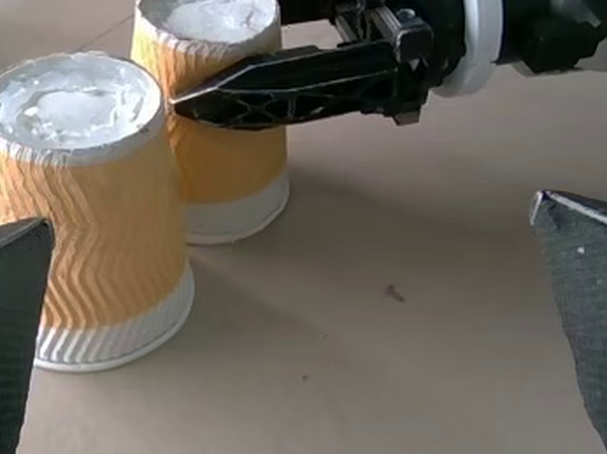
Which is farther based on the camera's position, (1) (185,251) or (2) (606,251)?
(1) (185,251)

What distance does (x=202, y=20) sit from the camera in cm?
23.4

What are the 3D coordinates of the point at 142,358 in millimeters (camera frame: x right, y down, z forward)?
(-53, 44, 227)

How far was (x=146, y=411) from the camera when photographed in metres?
0.214

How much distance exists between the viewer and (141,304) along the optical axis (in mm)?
222

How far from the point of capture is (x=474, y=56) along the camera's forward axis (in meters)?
0.240

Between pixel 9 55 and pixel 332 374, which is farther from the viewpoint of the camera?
pixel 9 55

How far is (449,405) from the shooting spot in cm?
23.2

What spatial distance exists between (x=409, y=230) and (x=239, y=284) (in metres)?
0.076

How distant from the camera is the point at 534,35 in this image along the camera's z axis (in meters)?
0.242

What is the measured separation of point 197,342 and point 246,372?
0.020 m

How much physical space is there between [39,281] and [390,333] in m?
0.173

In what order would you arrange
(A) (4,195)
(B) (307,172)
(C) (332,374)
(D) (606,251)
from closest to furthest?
(D) (606,251) → (A) (4,195) → (C) (332,374) → (B) (307,172)

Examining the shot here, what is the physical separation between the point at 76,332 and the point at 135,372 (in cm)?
2.4

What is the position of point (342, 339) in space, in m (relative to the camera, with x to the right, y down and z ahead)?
(0.013, 0.039, 0.245)

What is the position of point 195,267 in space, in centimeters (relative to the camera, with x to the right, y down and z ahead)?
(-4.1, 1.5, 26.0)

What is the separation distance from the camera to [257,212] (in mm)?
271

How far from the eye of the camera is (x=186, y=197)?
0.835 ft

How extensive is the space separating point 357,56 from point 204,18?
0.054 metres

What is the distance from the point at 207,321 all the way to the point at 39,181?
0.278 feet

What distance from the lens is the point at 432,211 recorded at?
299 mm

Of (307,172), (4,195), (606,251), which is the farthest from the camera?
(307,172)

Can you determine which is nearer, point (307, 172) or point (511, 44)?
point (511, 44)
